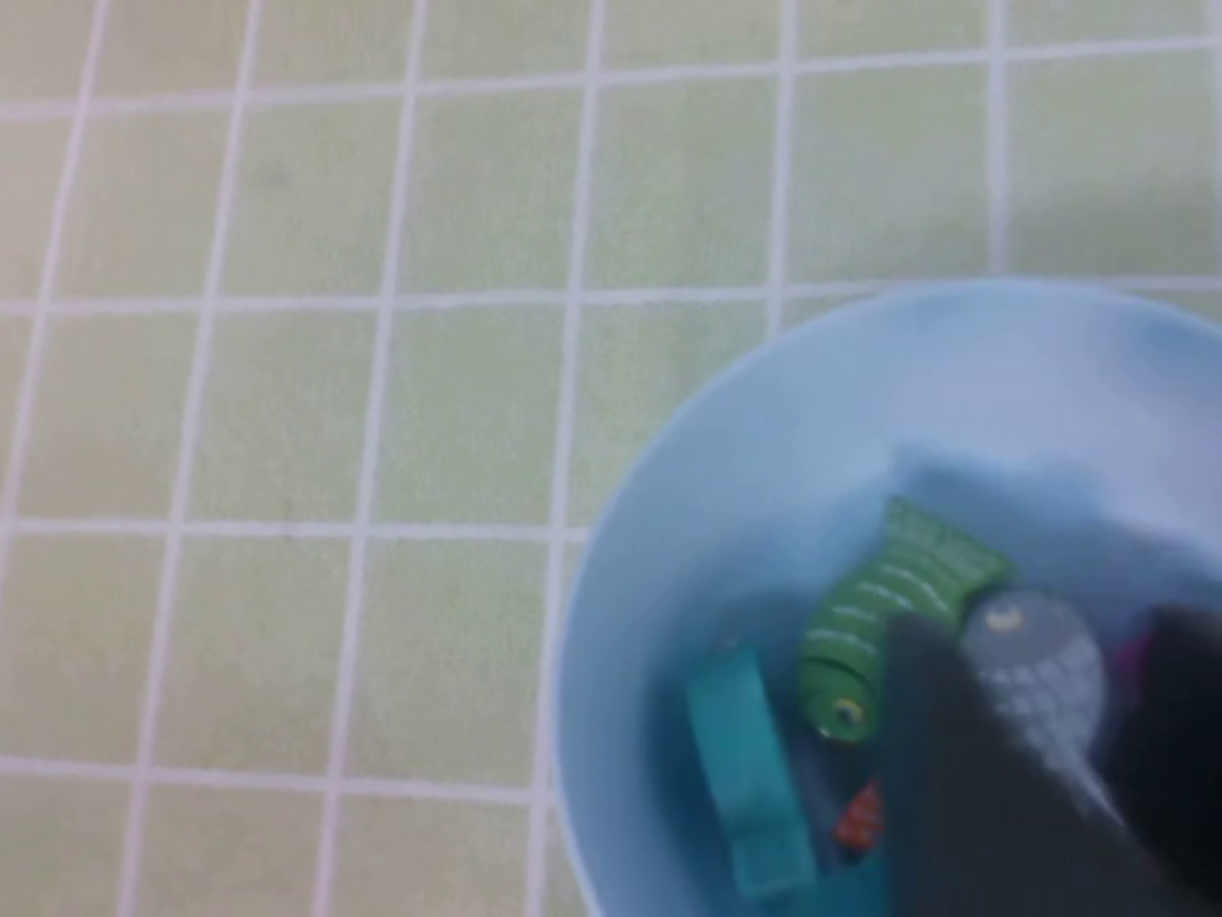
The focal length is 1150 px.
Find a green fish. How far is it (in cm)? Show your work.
Pixel: (869, 612)
Endpoints: (804, 708), (956, 530)
Apparent size = sqrt((956 - 804)^2 + (708 - 530)^2) = 234 px
True size ≈ 4.0 cm
Depth = focal length * true size / apparent size = 1150 * 4.0 / 234 = 19.7 cm
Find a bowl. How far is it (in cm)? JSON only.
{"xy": [726, 440], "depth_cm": 19.3}
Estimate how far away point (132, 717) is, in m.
0.238
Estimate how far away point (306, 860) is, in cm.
22.2
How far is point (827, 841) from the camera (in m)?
0.189
